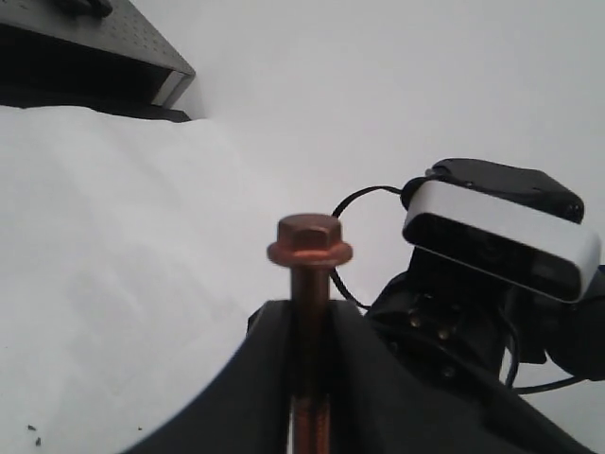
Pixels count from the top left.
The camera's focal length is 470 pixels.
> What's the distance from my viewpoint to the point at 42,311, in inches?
13.0 inches.
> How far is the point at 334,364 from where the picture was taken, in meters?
0.098 meters.
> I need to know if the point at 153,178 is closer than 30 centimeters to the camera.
No.
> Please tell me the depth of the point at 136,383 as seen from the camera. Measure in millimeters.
344 millimeters.
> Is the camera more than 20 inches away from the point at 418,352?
No.
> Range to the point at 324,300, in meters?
0.103 meters.
